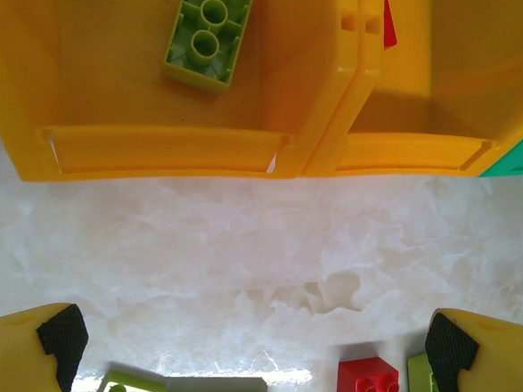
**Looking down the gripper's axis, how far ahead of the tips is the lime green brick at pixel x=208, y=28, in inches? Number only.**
4.4

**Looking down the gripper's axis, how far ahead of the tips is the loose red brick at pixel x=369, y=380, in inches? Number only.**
2.8

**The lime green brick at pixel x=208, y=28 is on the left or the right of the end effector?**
left

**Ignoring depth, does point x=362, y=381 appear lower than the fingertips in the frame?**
yes

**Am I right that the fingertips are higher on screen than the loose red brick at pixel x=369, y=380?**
yes

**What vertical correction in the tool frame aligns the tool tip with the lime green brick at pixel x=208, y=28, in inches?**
up 2.8

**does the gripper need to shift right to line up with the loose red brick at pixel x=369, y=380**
yes

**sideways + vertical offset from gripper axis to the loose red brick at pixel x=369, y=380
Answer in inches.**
right 2.7; down 4.7

